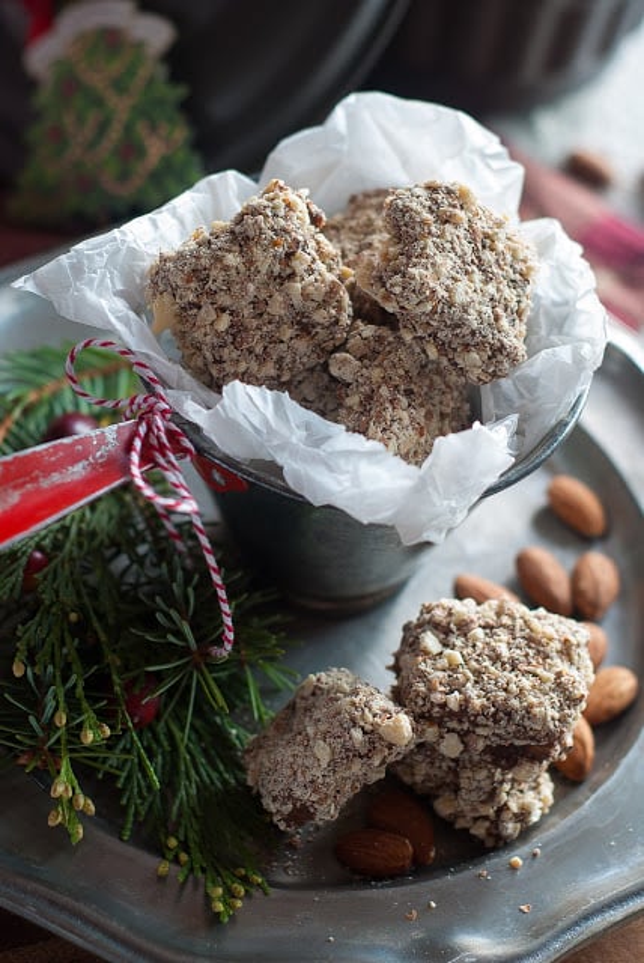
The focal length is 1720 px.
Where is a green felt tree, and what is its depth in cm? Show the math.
Pixel: (104, 136)
Edges: (65, 227), (142, 42)
Span in the image = √((142 − 65)² + (227 − 42)²) = 200 px
Physical span ≈ 7.6 cm
Depth = focal length × physical span ÷ span in the image = 1720 × 7.6 ÷ 200 = 65.4 cm
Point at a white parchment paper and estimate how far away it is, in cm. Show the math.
Pixel: (282, 422)
Edges: (15, 282), (589, 372)
Span in the image = √((589 − 15)² + (372 − 282)²) = 581 px
Physical span ≈ 15.5 cm
Depth = focal length × physical span ÷ span in the image = 1720 × 15.5 ÷ 581 = 45.9 cm
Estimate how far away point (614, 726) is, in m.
0.492
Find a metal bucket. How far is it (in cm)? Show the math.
Pixel: (325, 531)
Edges: (232, 534), (551, 453)
Span in the image = √((551 − 232)² + (534 − 453)²) = 329 px
Physical span ≈ 9.1 cm
Depth = focal length × physical span ÷ span in the image = 1720 × 9.1 ÷ 329 = 47.6 cm
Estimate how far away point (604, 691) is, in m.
0.492
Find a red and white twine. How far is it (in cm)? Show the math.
Pixel: (161, 459)
Edges: (101, 339), (233, 640)
Span in the image = √((233 − 101)² + (640 − 339)²) = 329 px
Physical span ≈ 8.6 cm
Depth = focal length × physical span ÷ span in the image = 1720 × 8.6 ÷ 329 = 45.0 cm
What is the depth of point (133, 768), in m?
0.455
